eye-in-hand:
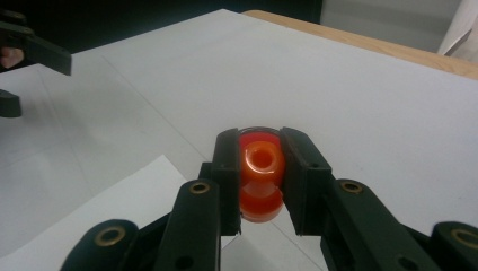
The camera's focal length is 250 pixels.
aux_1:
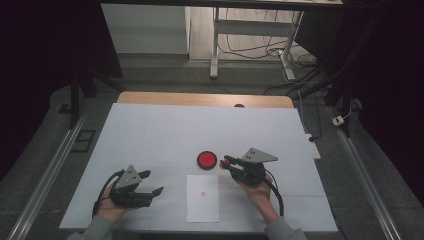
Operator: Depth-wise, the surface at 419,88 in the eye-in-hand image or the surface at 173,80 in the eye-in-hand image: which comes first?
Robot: The surface at 419,88 in the eye-in-hand image.
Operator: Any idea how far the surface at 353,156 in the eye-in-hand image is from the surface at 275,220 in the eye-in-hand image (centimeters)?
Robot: Around 9.2 centimeters.
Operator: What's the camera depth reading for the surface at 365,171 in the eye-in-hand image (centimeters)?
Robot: Around 19.6 centimeters.
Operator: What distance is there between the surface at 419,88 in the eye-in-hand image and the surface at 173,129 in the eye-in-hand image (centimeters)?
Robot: Around 27.8 centimeters.
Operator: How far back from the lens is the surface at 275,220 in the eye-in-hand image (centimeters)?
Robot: Around 17.1 centimeters.
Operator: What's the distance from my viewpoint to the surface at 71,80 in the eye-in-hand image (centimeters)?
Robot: Around 35.3 centimeters.
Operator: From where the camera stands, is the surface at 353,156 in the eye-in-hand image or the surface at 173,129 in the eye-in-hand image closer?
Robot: The surface at 353,156 in the eye-in-hand image.
